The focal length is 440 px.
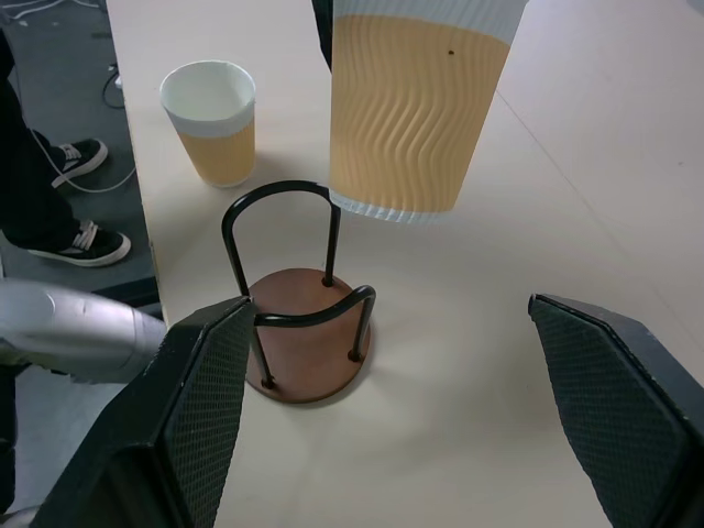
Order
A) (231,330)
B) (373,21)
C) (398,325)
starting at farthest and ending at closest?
1. (398,325)
2. (373,21)
3. (231,330)

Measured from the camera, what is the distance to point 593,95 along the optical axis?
51.0 cm

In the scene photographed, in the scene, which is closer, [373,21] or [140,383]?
[140,383]

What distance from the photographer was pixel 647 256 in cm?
39.6

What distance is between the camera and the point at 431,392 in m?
0.314

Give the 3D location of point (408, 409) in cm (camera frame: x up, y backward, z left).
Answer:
(-10.3, -30.6, -4.4)

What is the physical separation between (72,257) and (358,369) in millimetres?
1145

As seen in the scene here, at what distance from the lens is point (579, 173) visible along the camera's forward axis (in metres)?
0.442

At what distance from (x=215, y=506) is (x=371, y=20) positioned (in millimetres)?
143

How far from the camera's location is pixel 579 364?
83mm

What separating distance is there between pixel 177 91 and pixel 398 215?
26.4cm

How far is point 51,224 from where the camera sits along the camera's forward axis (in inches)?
42.95

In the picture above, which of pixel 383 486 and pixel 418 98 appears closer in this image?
pixel 418 98

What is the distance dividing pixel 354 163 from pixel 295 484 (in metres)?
0.212

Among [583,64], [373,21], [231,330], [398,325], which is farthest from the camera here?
[583,64]

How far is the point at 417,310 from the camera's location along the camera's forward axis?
1.132ft

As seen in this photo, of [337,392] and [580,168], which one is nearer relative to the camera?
[337,392]

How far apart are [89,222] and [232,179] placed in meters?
1.002

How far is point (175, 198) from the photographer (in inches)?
15.08

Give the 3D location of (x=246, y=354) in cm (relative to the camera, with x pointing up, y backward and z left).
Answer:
(-2.0, -9.7, 2.2)

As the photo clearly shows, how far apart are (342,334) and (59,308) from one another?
29.2 centimetres

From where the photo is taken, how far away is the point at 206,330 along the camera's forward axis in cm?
7.7

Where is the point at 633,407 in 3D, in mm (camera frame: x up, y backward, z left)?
(-22, -68, -45)
